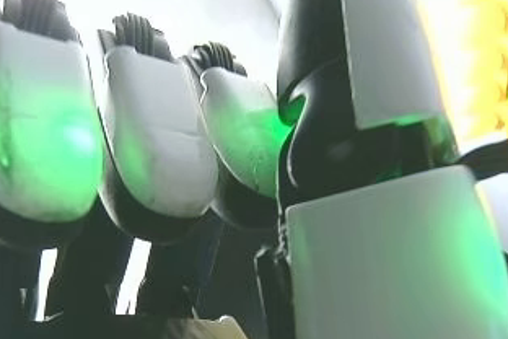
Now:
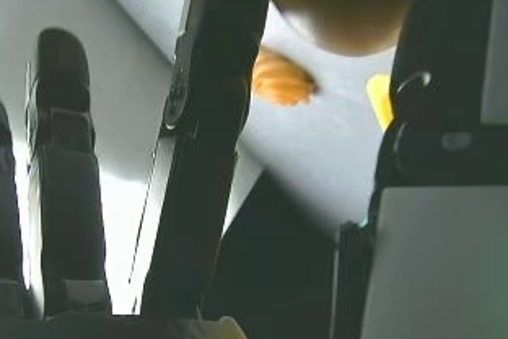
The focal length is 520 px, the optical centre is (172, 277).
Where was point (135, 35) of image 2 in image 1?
out of view
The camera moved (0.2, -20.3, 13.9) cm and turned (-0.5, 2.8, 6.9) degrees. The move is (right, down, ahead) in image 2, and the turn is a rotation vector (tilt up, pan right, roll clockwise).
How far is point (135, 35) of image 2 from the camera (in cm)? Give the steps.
Match in image 1: out of view, so can't triangulate
Depth ~ 36.4 cm
